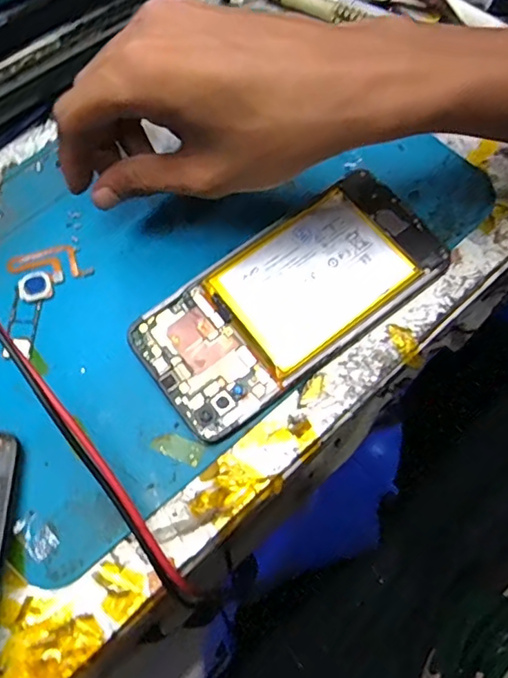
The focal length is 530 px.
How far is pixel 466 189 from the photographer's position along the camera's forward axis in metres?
0.29

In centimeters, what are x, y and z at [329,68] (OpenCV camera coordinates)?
(2.8, -9.9, 19.5)

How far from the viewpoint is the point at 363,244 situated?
26.7 centimetres

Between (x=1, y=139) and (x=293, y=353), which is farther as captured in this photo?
(x=1, y=139)

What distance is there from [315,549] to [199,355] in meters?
0.35

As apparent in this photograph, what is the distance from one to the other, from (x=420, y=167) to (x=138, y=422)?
20.0 centimetres

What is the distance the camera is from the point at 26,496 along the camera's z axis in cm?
24.0

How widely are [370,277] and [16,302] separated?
179 millimetres

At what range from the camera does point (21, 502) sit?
0.24 meters

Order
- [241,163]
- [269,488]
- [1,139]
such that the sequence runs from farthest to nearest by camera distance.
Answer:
[1,139], [269,488], [241,163]

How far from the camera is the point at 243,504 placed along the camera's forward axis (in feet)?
0.78

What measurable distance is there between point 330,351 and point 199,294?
0.232ft

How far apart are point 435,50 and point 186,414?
0.18 m

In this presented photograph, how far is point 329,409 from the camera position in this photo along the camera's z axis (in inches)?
9.83

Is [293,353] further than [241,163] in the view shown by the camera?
Yes

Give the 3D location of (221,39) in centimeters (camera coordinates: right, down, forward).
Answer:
(-1.2, -10.8, 19.1)

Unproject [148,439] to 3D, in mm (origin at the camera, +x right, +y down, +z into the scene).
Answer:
(-49, 47, 248)

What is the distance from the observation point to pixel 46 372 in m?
0.26

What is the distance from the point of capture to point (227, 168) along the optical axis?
217 millimetres

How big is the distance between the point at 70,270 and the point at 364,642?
408mm

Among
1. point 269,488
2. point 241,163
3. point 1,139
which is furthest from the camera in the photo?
point 1,139

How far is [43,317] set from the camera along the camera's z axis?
10.60 inches
